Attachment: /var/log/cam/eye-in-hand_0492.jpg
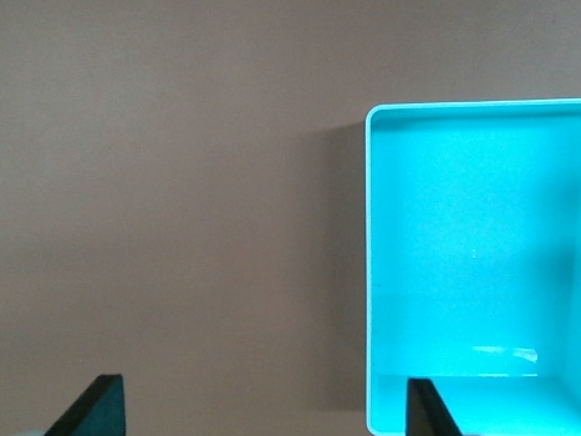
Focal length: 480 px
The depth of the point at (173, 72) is fifty-three centimetres.
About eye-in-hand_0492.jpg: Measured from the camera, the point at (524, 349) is fifty-four centimetres away.
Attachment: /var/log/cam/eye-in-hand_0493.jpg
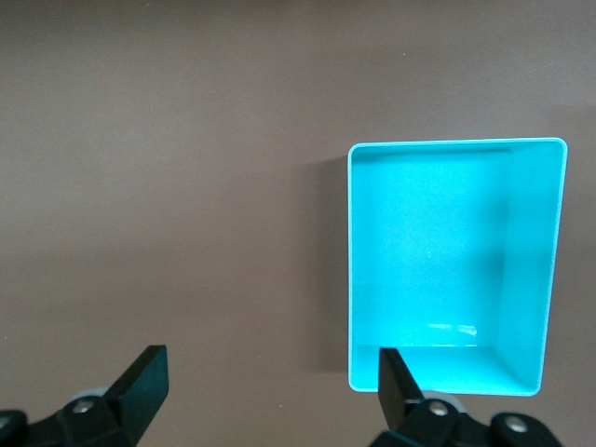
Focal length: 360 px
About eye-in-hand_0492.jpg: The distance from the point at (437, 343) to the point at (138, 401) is thirty-seven centimetres.
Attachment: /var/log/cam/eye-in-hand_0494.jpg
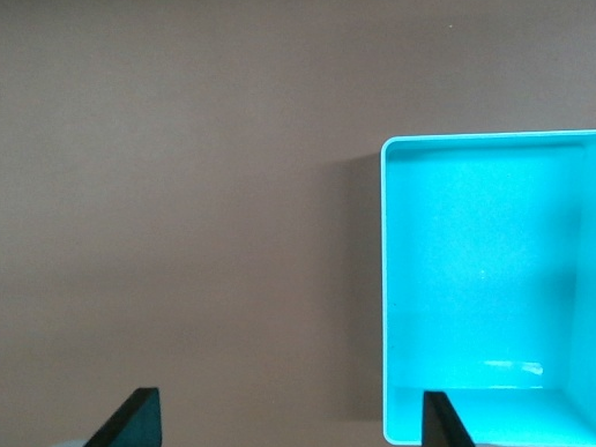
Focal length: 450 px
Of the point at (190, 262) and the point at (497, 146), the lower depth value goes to the point at (497, 146).
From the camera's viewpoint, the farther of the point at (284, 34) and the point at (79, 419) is the point at (79, 419).
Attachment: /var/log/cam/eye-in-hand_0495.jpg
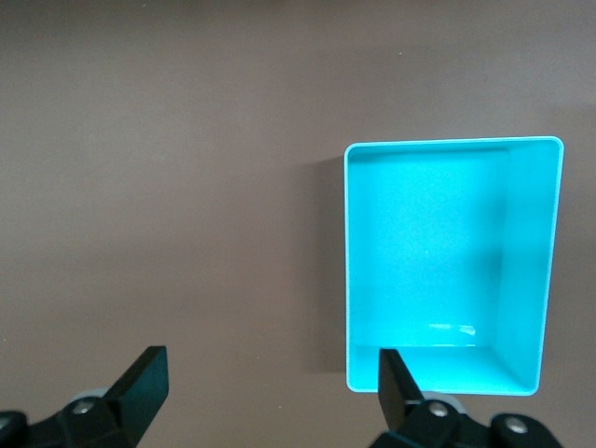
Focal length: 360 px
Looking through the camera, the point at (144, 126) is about fifty-three centimetres away.
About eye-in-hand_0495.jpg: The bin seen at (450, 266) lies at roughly fifty-three centimetres from the camera.
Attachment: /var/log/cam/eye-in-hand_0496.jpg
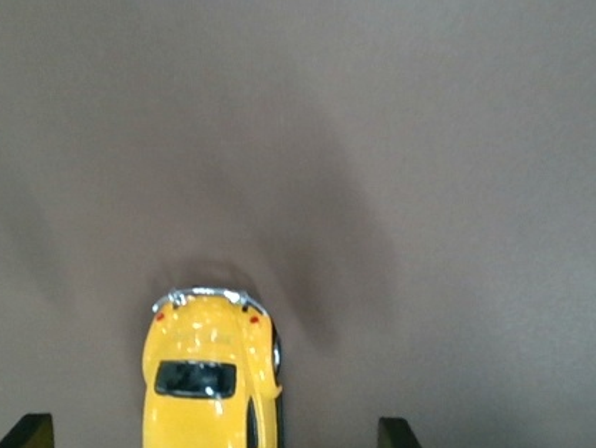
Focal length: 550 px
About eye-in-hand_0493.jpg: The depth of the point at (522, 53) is forty-seven centimetres.
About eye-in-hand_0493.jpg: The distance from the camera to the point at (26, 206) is fifty-seven centimetres.
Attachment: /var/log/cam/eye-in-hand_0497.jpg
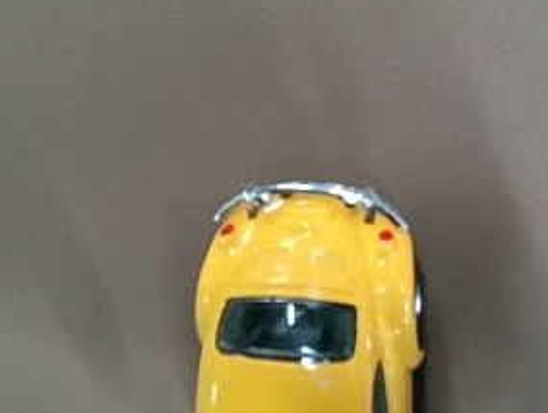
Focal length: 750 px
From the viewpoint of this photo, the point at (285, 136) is sixteen centimetres away.
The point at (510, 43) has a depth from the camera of fourteen centimetres.
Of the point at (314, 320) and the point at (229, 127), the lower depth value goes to the point at (314, 320).
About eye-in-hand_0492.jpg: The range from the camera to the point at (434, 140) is fifty-one centimetres.
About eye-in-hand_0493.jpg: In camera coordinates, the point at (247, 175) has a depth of fifty-three centimetres.
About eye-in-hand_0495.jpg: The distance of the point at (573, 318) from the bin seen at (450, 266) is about twenty centimetres.
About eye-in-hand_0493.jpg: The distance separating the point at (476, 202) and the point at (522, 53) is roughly twenty centimetres.
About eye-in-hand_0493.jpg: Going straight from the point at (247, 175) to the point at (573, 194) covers forty-six centimetres.
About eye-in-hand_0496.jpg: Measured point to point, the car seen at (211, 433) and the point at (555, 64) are fifteen centimetres apart.
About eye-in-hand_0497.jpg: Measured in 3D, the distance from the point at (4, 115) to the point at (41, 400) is seven centimetres.
